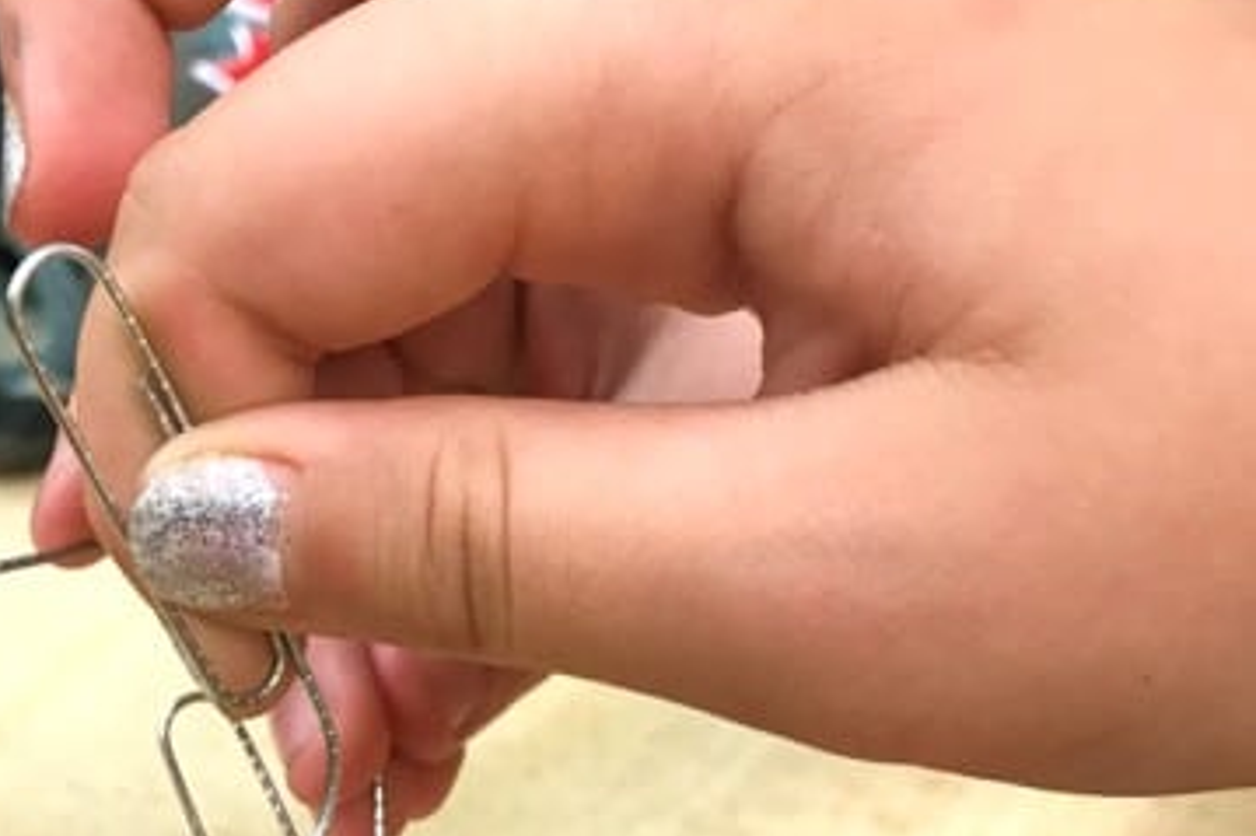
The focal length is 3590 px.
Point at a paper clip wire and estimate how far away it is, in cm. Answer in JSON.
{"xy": [99, 484], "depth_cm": 31.8}
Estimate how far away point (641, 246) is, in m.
0.309
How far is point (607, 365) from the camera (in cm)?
38.8
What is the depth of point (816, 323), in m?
0.306
